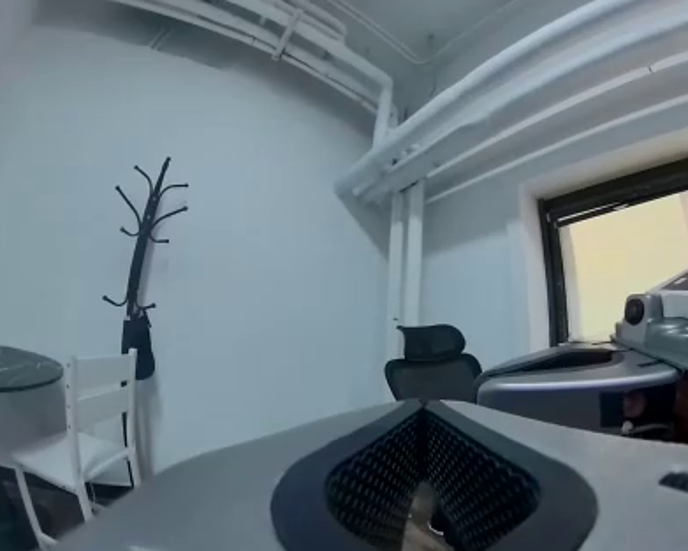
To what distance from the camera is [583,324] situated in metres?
1.029

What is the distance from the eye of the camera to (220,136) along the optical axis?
5.290 ft

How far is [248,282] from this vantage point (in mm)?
1597

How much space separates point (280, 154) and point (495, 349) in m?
1.812

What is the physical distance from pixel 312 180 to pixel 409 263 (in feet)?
2.984

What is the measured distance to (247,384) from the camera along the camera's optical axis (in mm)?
1495

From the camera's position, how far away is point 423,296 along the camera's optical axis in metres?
1.732

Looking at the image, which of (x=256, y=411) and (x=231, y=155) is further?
(x=231, y=155)

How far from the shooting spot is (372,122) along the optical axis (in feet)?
7.243

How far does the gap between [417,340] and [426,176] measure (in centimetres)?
114.7

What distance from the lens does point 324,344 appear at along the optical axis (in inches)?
68.21

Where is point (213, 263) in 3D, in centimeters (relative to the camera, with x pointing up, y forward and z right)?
(6.6, 152.4, -73.8)

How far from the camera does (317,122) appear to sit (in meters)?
1.952

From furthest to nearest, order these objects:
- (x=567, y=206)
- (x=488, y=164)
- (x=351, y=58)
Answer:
(x=351, y=58)
(x=488, y=164)
(x=567, y=206)

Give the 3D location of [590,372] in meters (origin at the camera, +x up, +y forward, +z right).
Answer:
(-0.051, 0.091, 0.118)

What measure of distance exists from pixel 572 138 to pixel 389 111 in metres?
1.178

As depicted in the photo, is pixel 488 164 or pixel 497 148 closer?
pixel 497 148

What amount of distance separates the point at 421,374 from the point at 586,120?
143.2 centimetres

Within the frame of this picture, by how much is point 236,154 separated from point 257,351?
120.6 cm

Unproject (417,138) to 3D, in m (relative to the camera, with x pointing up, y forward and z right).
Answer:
(0.725, 1.262, 0.355)

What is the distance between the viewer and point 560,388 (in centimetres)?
9.1

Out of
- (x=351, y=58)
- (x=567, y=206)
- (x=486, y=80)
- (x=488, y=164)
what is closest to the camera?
(x=486, y=80)

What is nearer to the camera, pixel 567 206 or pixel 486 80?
pixel 486 80
